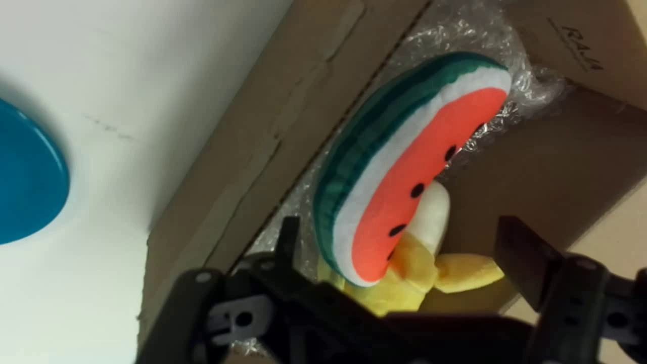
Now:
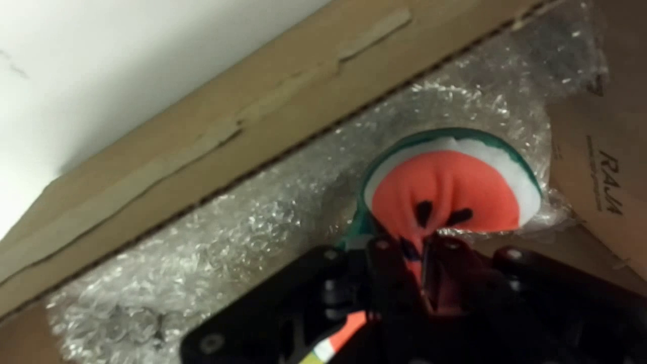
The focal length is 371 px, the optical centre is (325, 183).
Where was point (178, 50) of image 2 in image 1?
[237, 69]
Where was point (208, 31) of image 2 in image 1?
[254, 43]
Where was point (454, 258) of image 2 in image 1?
on the gripper
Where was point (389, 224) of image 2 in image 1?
moved
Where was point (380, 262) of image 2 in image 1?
on the gripper
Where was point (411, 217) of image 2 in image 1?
moved
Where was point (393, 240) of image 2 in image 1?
on the gripper
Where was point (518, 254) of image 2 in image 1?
on the gripper
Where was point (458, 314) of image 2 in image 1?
on the gripper
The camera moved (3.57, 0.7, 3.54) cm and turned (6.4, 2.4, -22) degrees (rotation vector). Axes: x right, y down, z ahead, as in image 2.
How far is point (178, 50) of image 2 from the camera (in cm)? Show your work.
Match in image 1: (237, 69)
Lens distortion: small
Without the rotation = (237, 69) rotated by (-6.4, -2.4, 22) degrees = (264, 85)
Shift in x = 264 - 178 = 86 px
Pixels from centre = 264 - 325 = -61 px
Depth = (focal length * move right - pixels from centre * move ahead) / shift = (371 * 3.57 - (-61) * 3.54) / 86 = (1324.47 - (-215.94)) / 86 = 1540.41 / 86 = 17.9 cm
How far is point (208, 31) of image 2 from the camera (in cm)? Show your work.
Match in image 1: (254, 43)
Lens distortion: small
Without the rotation = (254, 43) rotated by (-6.4, -2.4, 22) degrees = (289, 69)
Shift in x = 289 - 208 = 81 px
Pixels from centre = 289 - 325 = -36 px
Depth = (focal length * move right - pixels from centre * move ahead) / shift = (371 * 3.57 - (-36) * 3.54) / 81 = (1324.47 - (-127.44)) / 81 = 1451.91 / 81 = 17.9 cm
